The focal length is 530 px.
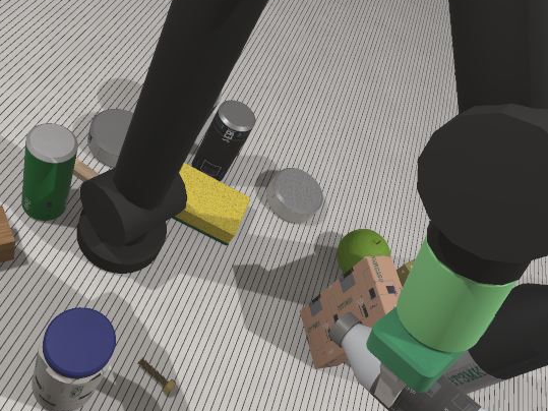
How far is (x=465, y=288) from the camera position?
1.068 ft

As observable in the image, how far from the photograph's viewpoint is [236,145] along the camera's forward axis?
2.366 feet

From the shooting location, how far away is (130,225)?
571 millimetres

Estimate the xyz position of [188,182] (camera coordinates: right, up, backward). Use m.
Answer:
(-0.119, 0.032, -0.736)

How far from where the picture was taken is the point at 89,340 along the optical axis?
1.522 ft

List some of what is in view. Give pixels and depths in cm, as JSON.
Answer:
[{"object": "can", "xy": [224, 138], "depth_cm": 70.7}, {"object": "jar", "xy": [72, 359], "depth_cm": 45.0}]

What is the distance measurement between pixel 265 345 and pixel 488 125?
0.503 meters

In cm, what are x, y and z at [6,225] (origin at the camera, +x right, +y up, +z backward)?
(-29.9, -2.2, -58.7)

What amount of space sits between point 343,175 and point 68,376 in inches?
23.23

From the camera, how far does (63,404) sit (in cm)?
51.8

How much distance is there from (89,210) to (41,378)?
7.70 inches

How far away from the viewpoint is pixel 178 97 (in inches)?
17.11

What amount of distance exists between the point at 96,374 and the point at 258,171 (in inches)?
17.75

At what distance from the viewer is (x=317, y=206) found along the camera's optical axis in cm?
81.1

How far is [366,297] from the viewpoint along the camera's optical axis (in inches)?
23.93
